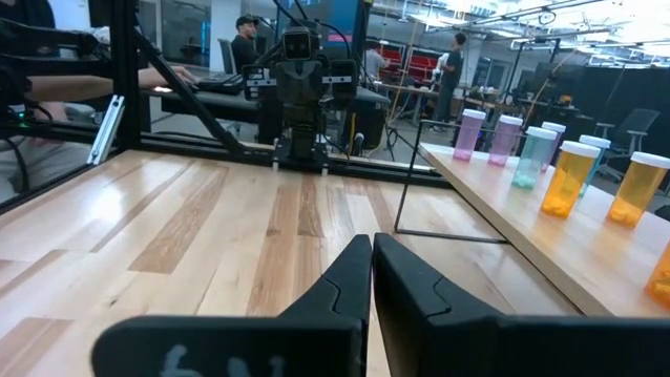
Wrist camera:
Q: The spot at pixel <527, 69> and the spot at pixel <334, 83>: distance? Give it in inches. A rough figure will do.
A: I get 156 inches.
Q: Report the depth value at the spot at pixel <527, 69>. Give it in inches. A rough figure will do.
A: 146 inches or so.
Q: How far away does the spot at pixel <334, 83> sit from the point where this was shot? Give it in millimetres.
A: 573 millimetres from the camera.
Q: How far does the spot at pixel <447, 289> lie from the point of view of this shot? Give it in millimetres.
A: It's roughly 68 millimetres from the lens.
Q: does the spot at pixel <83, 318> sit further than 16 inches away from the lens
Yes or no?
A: No.
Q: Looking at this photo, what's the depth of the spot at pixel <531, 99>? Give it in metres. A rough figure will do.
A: It's 3.71 metres away.
